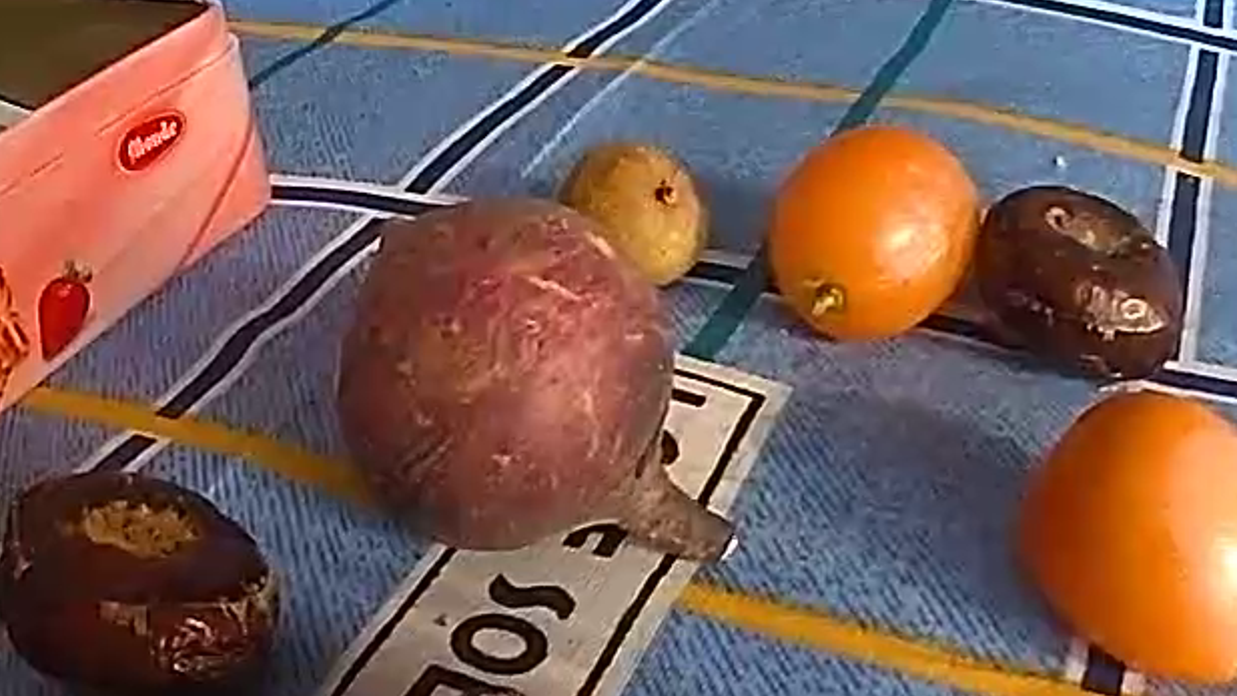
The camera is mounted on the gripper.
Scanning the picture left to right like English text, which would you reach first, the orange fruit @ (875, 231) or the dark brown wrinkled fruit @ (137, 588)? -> the dark brown wrinkled fruit
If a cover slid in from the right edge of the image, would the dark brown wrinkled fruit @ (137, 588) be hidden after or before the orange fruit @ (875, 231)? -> after
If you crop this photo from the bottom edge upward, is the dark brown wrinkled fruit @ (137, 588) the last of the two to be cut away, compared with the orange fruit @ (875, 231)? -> no
